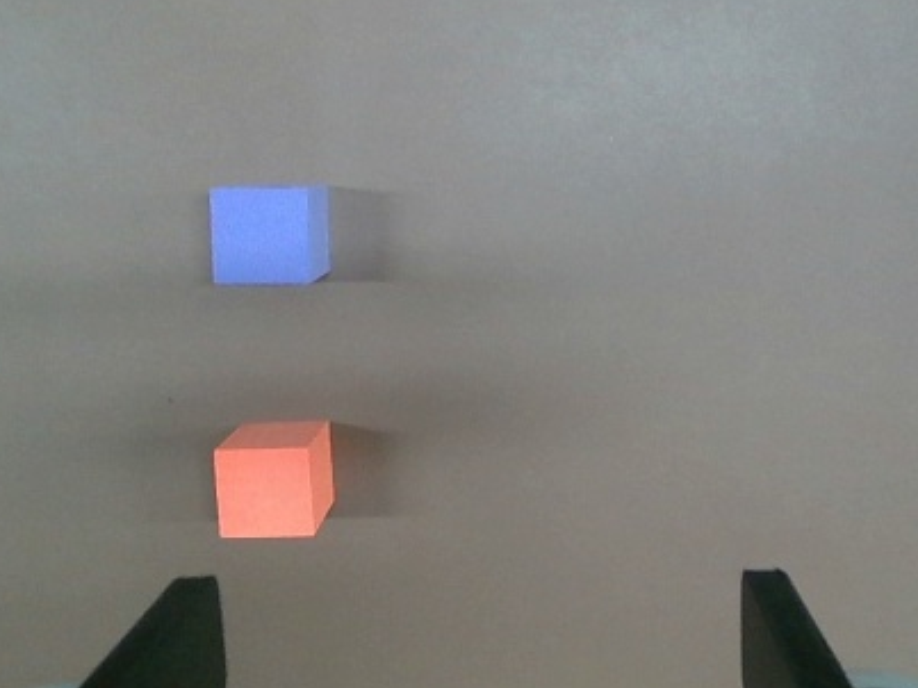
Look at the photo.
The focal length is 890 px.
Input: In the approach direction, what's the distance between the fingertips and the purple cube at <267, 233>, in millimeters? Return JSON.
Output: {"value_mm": 385}
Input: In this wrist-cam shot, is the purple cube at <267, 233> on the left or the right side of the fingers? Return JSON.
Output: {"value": "left"}
